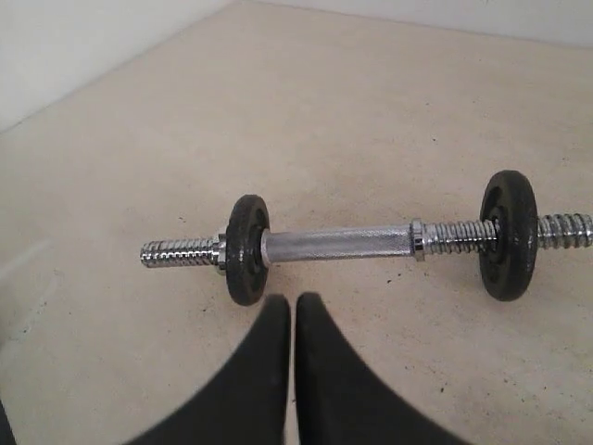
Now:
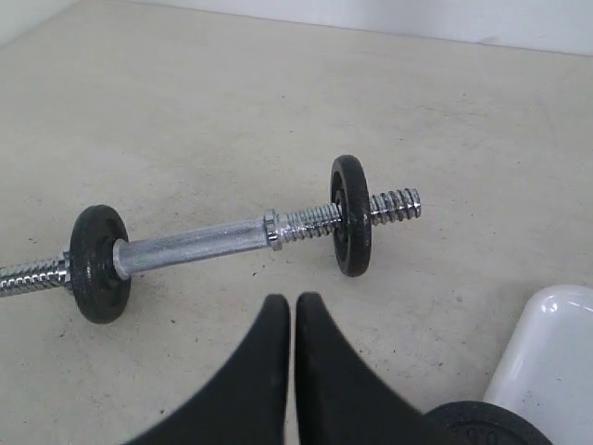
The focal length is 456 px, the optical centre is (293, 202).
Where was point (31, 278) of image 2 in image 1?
[187, 254]
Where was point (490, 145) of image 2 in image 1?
out of view
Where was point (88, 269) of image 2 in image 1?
[241, 252]
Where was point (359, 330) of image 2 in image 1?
[505, 359]
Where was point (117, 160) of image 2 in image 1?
[259, 155]
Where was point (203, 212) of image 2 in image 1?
[339, 213]
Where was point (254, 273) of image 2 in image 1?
[388, 281]
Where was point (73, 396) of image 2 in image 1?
[212, 368]
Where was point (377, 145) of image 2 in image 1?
[533, 162]
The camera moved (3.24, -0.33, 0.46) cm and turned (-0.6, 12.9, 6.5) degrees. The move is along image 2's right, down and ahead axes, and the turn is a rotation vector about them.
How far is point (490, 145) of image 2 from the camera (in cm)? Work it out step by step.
Same point in image 1: out of view, so can't triangulate
Depth by eye ≈ 44.6 cm
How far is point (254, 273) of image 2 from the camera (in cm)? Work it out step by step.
Same point in image 1: (388, 281)
Lens distortion: small
With the camera's turn undone = (388, 281) rotated by (0.6, -12.9, -6.5) degrees = (292, 269)
Parallax in x = 292 − 254 = 38 px
Pixels from centre = 292 − 293 = -1 px
Depth = (focal length × move right − pixels from centre × move ahead) / parallax = (456 × 3.24 − (-1) × 0.46) / 38 = (1477.44 − (-0.46)) / 38 = 1477.9 / 38 = 38.9 cm
